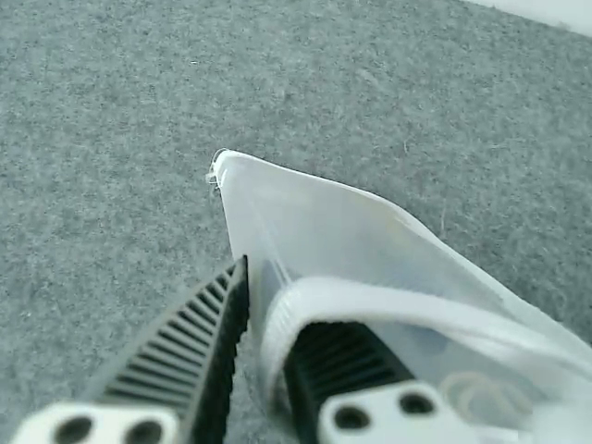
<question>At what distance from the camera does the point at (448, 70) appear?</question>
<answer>approx. 34.0 centimeters</answer>
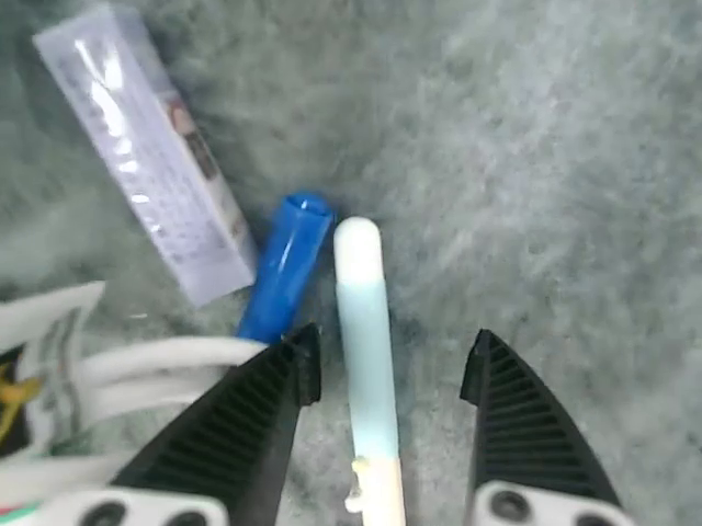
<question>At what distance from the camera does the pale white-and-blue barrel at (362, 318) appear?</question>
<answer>approx. 11.9 centimeters</answer>
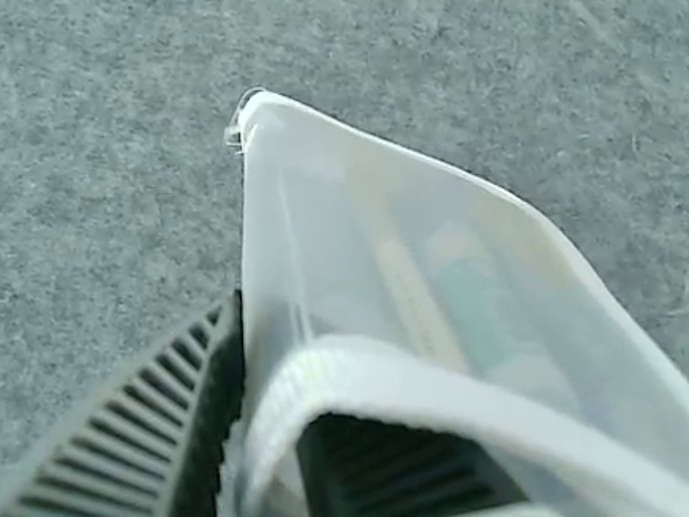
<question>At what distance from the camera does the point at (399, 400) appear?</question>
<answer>approx. 10.2 centimeters</answer>
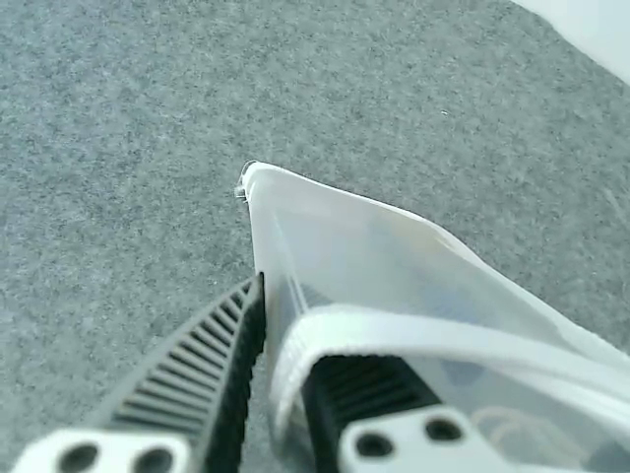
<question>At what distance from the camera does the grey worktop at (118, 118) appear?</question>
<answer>approx. 29.3 centimeters</answer>
